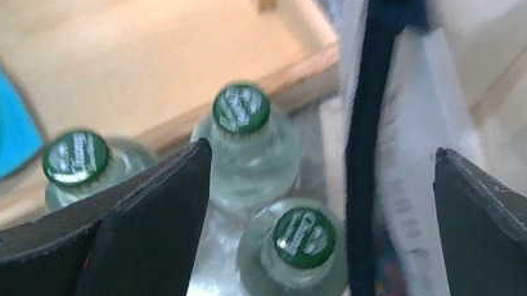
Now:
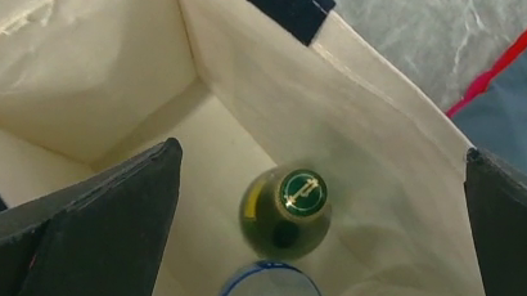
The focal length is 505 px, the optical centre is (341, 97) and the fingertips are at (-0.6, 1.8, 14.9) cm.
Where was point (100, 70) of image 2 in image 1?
[478, 18]
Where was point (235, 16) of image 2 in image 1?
out of view
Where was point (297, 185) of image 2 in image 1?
out of view
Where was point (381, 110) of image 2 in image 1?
out of view
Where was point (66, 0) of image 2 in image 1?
out of view
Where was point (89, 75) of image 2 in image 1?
[467, 16]
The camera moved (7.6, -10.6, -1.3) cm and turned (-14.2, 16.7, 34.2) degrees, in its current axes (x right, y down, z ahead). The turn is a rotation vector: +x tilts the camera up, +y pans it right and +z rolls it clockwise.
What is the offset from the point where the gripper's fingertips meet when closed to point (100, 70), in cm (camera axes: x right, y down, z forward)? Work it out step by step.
In image 1: (478, 18)
Lens distortion: small
With the camera's turn undone = (478, 18) rotated by (14.2, -16.7, -34.2) degrees = (230, -134)
Parallax in y = -134 − 70 = -204 px
Pixels from centre = -134 − 97 = -231 px
Depth = (focal length × move down − pixels from centre × move ahead) / parallax = (505 × (-10.6) − (-231) × (-1.3)) / (-204) = (-5353 − 300.3) / (-204) = -5653.3 / (-204) = 27.7 cm
Right of the camera = (x − centre x) × depth / focal length = (100 − 341) × 27.7 / 505 = -13.2 cm
Down from the camera = (y − centre y) × depth / focal length = (70 − 97) × 27.7 / 505 = -1.5 cm
Offset = (right, down, depth) − fingertips = (-13.2, -1.5, 27.7) − (-0.6, 1.8, 14.9) = (-12.6, -3.3, 12.8) cm
Is that point where the fingertips would close? no
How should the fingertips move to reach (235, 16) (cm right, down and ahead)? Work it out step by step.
In image 1: out of view, so can't triangulate
Depth by eye ≈ 25.5 cm
Right of the camera = (x − centre x) × depth / focal length = (235 − 341) × 25.5 / 505 = -5.4 cm
Down from the camera = (y − centre y) × depth / focal length = (16 − 97) × 25.5 / 505 = -4.1 cm
Offset = (right, down, depth) − fingertips = (-5.4, -4.1, 25.5) − (-0.6, 1.8, 14.9) = (-4.8, -5.9, 10.6) cm
Is that point where the fingertips would close? no
